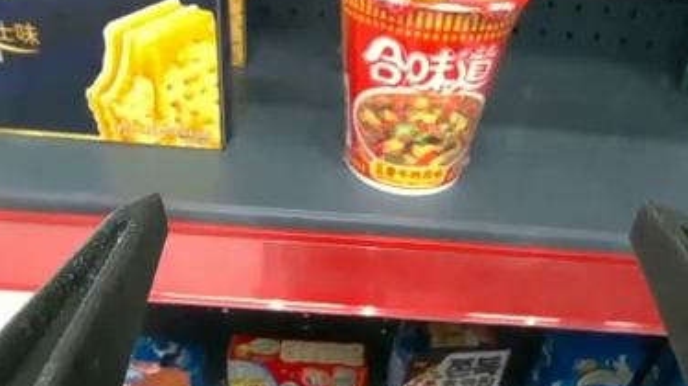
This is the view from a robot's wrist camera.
Prompt: Looking at this photo, what's the depth of point (x=477, y=252) in m?
Response: 0.299 metres

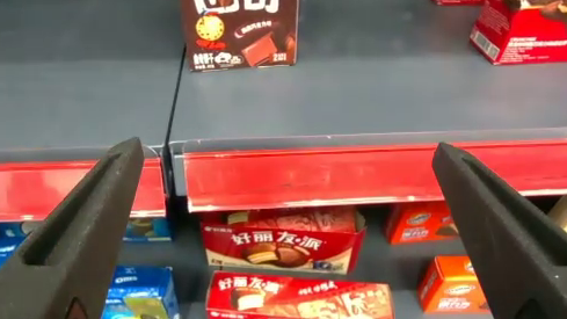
Prompt: Looking at this photo, what's the depth of point (x=28, y=111) in m?
Response: 0.282 metres

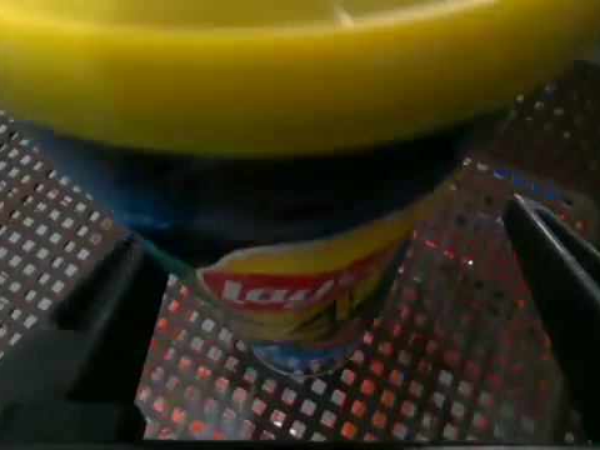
Prompt: Looking at this photo, what's the depth of point (x=478, y=178) in m?
Response: 0.265 metres

